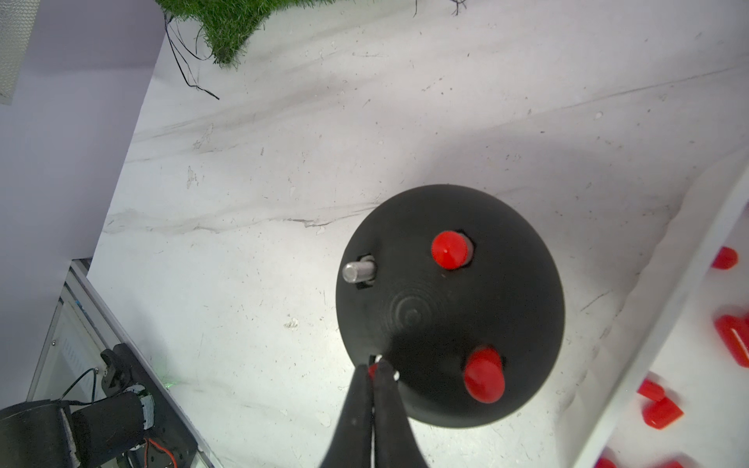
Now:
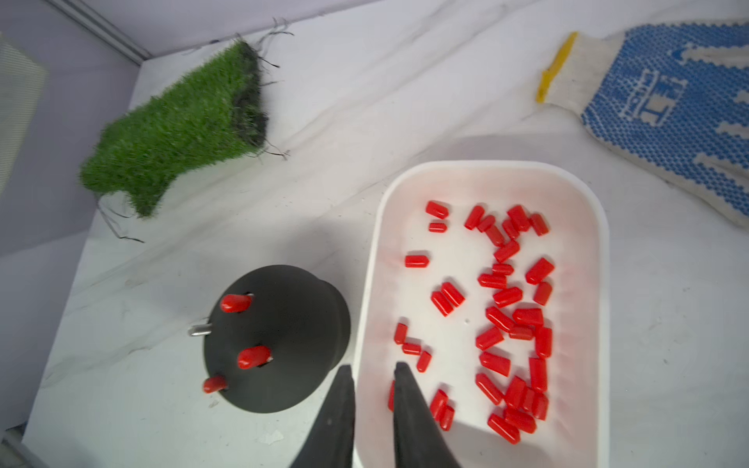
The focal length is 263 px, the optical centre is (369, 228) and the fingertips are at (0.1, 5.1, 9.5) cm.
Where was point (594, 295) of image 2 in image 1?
out of view
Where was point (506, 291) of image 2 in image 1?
out of view
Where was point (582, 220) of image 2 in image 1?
out of view
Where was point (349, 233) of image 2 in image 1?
[555, 166]
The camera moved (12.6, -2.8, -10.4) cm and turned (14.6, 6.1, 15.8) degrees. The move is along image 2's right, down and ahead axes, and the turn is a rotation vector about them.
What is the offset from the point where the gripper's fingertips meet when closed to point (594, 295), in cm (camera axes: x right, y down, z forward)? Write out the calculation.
In image 1: out of view, so can't triangulate
Estimated depth ≈ 17.3 cm
Right of the camera ≈ 14.8 cm
Down from the camera ≈ 4.1 cm
From the fingertips = (right, down, depth) - fingertips = (14.8, 4.1, 17.3) - (0.1, 5.1, 9.5) = (14.7, -1.0, 7.8) cm
Would closing now pinch that exact spot? no
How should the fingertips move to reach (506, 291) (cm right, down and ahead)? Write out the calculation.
In image 1: out of view, so can't triangulate
Estimated depth ≈ 23.5 cm
Right of the camera ≈ 12.2 cm
Down from the camera ≈ 5.3 cm
From the fingertips = (right, down, depth) - fingertips = (12.2, 5.3, 23.5) - (0.1, 5.1, 9.5) = (12.1, 0.2, 14.0) cm
Would closing now pinch that exact spot? no
